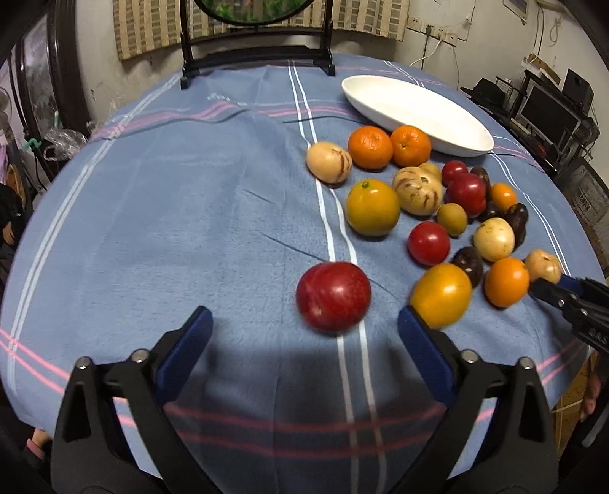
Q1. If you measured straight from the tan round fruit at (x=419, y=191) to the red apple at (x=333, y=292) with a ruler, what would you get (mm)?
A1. 113 millimeters

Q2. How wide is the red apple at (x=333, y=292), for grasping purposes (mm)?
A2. 37 millimeters

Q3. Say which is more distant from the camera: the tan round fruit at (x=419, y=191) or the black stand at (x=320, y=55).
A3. the black stand

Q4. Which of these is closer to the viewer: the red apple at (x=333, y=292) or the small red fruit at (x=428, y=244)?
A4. the red apple

